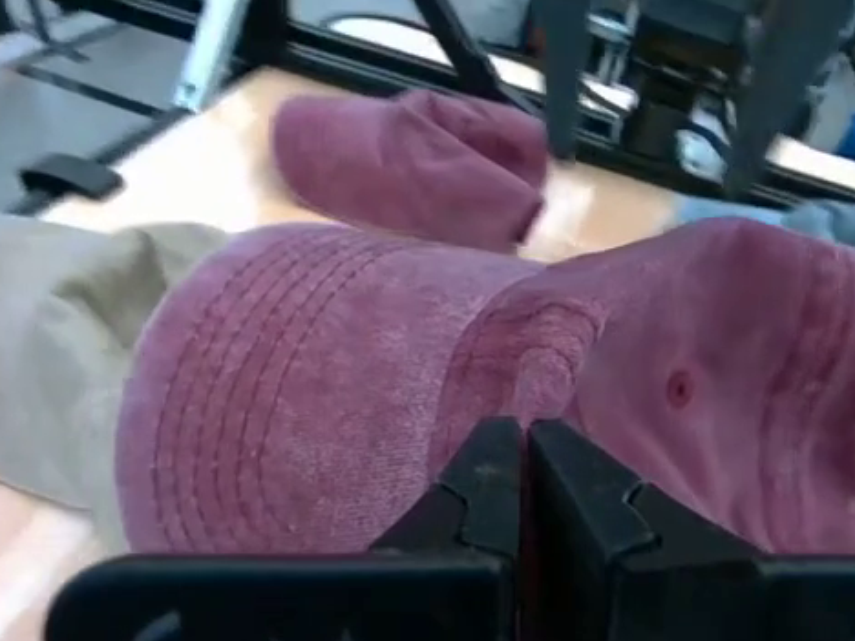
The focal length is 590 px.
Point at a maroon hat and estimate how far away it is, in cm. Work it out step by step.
Position in the image: (419, 165)
Edges: (273, 142), (544, 183)
Apparent span = √((544 - 273)² + (183 - 142)²) = 274 px
Physical span ≈ 19.4 cm
Depth = focal length × physical span / apparent span = 590 × 19.4 / 274 = 41.8 cm
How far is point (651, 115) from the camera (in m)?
0.493
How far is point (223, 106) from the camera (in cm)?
48.3
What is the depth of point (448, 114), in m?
0.425
